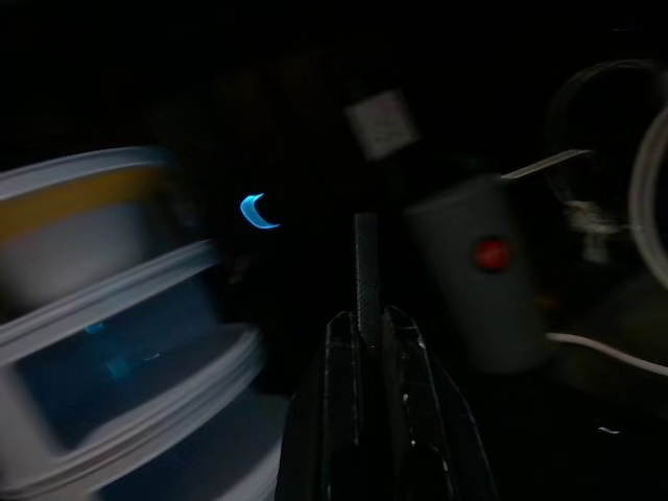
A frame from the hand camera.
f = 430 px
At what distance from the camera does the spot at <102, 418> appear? That's 0.325 m.
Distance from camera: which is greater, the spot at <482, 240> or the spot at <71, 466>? I think the spot at <482, 240>.
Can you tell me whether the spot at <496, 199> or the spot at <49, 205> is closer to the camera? Going with the spot at <49, 205>.
